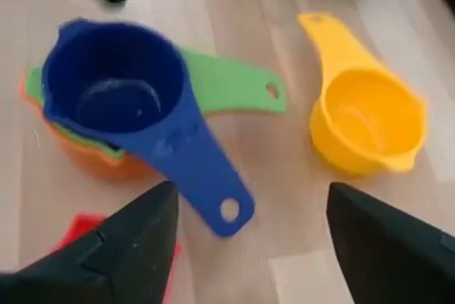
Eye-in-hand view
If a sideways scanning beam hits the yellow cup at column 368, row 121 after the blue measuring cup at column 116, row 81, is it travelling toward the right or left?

Right

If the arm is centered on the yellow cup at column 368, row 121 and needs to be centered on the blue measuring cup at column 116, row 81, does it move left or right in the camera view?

Left

